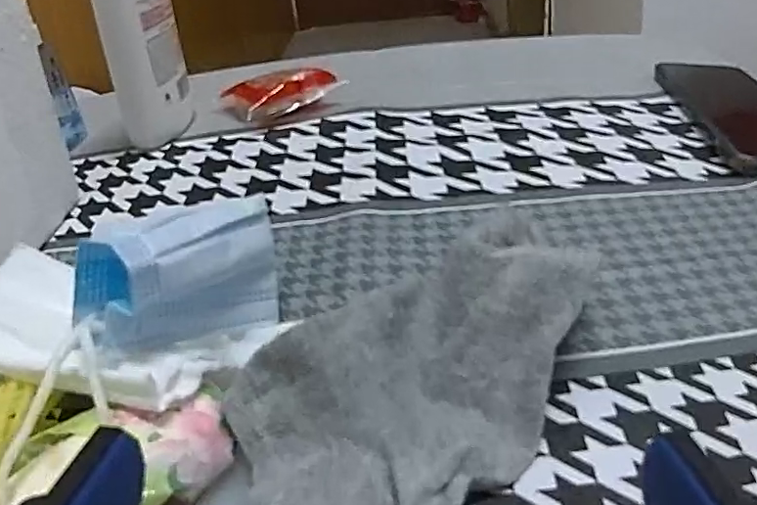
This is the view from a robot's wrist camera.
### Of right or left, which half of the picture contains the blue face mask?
left

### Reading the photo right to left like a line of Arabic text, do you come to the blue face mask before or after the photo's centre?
after

